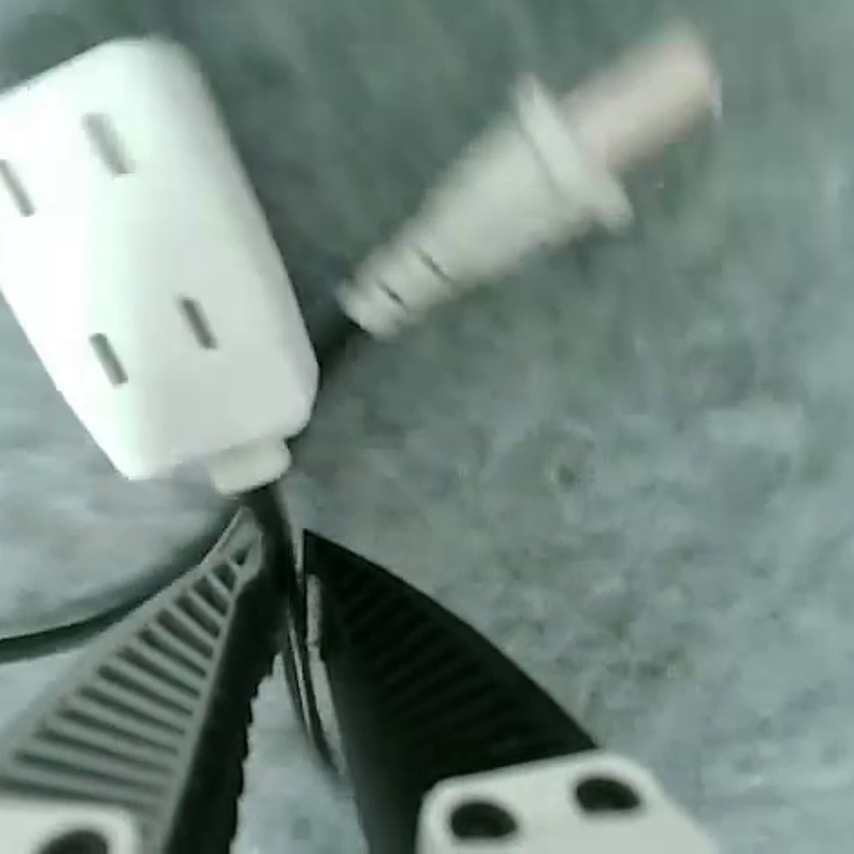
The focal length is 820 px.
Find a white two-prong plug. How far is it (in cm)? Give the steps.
Location: (520, 187)
Endpoints: (479, 138), (586, 230)
Apparent size = √((586 − 479)² + (230 − 138)²) = 141 px
Physical size ≈ 1.7 cm
Depth = focal length × physical size / apparent size = 820 × 1.7 / 141 = 9.9 cm
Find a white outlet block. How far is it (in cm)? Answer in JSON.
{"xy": [131, 257], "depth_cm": 9.1}
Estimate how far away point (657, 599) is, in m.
0.129
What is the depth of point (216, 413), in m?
0.100
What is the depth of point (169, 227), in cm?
9.0
